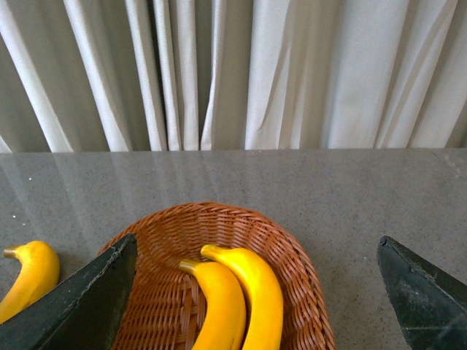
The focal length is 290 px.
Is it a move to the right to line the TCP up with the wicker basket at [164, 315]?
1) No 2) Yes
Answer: 1
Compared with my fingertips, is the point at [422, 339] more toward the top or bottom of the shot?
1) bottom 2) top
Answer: 1
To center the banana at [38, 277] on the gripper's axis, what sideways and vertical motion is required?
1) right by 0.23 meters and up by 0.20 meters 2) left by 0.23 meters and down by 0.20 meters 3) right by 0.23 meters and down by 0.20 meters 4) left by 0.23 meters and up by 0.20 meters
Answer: 2
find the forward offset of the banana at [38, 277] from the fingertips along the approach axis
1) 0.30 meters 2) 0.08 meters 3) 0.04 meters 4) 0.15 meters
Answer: 4
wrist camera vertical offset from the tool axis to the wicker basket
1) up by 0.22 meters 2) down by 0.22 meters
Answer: 2
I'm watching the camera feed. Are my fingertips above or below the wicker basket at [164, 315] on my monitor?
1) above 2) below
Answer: 1
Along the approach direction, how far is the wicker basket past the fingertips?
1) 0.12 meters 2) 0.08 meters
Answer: 1
